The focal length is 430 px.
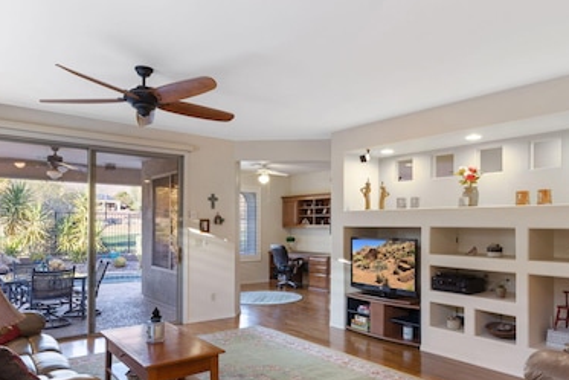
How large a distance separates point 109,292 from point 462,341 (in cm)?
420

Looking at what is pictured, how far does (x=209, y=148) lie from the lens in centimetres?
632

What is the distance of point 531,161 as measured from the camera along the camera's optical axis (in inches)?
177

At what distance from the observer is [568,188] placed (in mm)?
4170

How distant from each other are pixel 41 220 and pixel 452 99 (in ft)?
15.3

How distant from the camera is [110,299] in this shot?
5441mm

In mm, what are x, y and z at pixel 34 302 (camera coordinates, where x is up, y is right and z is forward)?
(-1288, -2814, 4863)

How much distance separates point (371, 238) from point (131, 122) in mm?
3297

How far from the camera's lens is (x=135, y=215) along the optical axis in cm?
569

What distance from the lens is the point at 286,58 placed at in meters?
3.36

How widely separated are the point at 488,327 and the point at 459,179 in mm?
1710

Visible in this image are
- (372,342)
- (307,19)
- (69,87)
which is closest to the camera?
(307,19)

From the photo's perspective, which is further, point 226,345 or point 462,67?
point 226,345

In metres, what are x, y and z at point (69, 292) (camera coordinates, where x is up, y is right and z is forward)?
(-1.21, -2.52, 5.06)

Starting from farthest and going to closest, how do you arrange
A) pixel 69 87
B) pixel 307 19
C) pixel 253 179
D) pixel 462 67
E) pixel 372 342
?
pixel 253 179 → pixel 372 342 → pixel 69 87 → pixel 462 67 → pixel 307 19

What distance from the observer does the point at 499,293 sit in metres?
4.25

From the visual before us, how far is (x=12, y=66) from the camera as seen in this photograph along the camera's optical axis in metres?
3.63

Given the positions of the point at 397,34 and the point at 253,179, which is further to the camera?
the point at 253,179

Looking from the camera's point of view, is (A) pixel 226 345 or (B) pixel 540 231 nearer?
(B) pixel 540 231

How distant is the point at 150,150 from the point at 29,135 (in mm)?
1350

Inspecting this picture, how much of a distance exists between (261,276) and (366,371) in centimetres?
613

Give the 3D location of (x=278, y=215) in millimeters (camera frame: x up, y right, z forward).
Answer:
(-661, -136, 10429)

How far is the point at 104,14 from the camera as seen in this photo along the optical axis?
2745 millimetres
